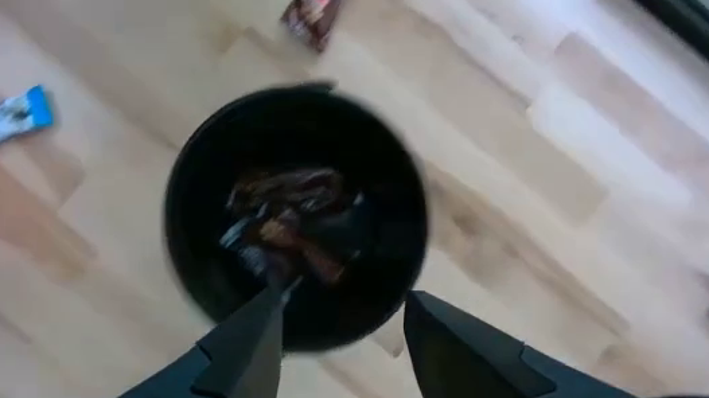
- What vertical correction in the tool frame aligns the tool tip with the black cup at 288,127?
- 2.4 centimeters up
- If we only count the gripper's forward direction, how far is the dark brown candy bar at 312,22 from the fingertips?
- 28.5 centimeters
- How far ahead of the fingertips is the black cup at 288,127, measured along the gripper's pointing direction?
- 19.1 centimeters
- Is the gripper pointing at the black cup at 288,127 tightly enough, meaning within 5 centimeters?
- Yes
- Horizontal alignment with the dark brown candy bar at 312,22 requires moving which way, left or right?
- Left
